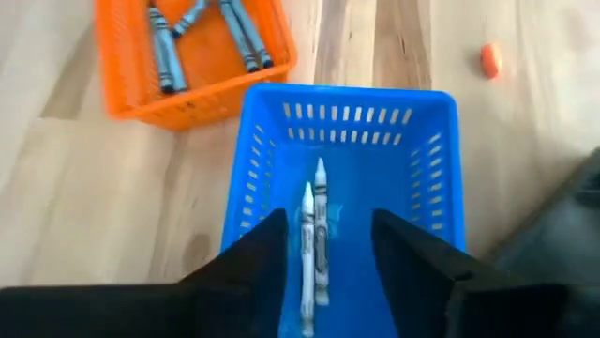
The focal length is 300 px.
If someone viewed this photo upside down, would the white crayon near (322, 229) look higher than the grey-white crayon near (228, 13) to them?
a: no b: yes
b
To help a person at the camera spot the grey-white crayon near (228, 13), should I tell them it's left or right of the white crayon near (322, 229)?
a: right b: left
b
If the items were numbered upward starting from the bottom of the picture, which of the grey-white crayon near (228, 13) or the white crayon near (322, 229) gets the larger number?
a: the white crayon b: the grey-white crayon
b
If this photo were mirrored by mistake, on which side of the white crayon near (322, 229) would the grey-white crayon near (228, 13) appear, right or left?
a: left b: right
b
